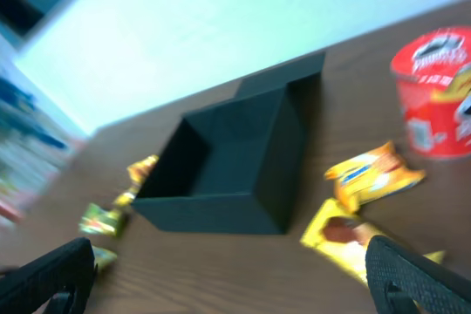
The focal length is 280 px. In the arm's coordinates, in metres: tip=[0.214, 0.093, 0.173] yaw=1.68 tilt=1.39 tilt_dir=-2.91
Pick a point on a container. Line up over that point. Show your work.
Container: pixel (442, 64)
Going straight down, the gripper lands: below the picture
Gap right in the picture ≈ 0.150 m
Gap up in the picture ≈ 0.175 m
Picture right, in the arm's axes = (cos(yaw), sin(yaw)) = (cos(1.68), sin(1.68)) = (-0.109, 0.994)
Picture up, in the arm's axes = (-sin(yaw), cos(yaw)) = (-0.994, -0.109)
Move = gap right × picture right + gap up × picture up = 0.150 × (-0.109, 0.994) + 0.175 × (-0.994, -0.109) = (-0.190, 0.130) m
Goal = tip + move = (0.214, 0.093) + (-0.190, 0.130) = (0.024, 0.223) m
Length of the move = √((-0.190)² + 0.130²) = 0.230 m
Lined up before the move (within 0.02 m)? 0.230 ≥ 0.02, so no
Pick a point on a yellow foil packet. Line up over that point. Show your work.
Yellow foil packet: pixel (337, 235)
Going straight down, the gripper lands: below the picture
Gap right in the picture ≈ 0.014 m
Gap up in the picture ≈ 0.110 m
Picture right, in the arm's axes = (cos(yaw), sin(yaw)) = (cos(1.68), sin(1.68)) = (-0.109, 0.994)
Picture up, in the arm's axes = (-sin(yaw), cos(yaw)) = (-0.994, -0.109)
Move = gap right × picture right + gap up × picture up = 0.014 × (-0.109, 0.994) + 0.110 × (-0.994, -0.109) = (-0.111, 0.002) m
Goal = tip + move = (0.214, 0.093) + (-0.111, 0.002) = (0.103, 0.095) m
Length of the move = √((-0.111)² + 0.002²) = 0.111 m
Lined up before the move (within 0.02 m)? 0.111 ≥ 0.02, so no
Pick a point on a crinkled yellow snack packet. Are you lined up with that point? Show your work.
Crinkled yellow snack packet: pixel (371, 175)
Going straight down, the gripper lands: below the picture
Gap right in the picture ≈ 0.065 m
Gap up in the picture ≈ 0.158 m
Picture right, in the arm's axes = (cos(yaw), sin(yaw)) = (cos(1.68), sin(1.68)) = (-0.109, 0.994)
Picture up, in the arm's axes = (-sin(yaw), cos(yaw)) = (-0.994, -0.109)
Move = gap right × picture right + gap up × picture up = 0.065 × (-0.109, 0.994) + 0.158 × (-0.994, -0.109) = (-0.164, 0.047) m
Goal = tip + move = (0.214, 0.093) + (-0.164, 0.047) = (0.050, 0.140) m
Length of the move = √((-0.164)² + 0.047²) = 0.171 m
Lined up (within 0.02 m)? 0.171 ≥ 0.02, so no
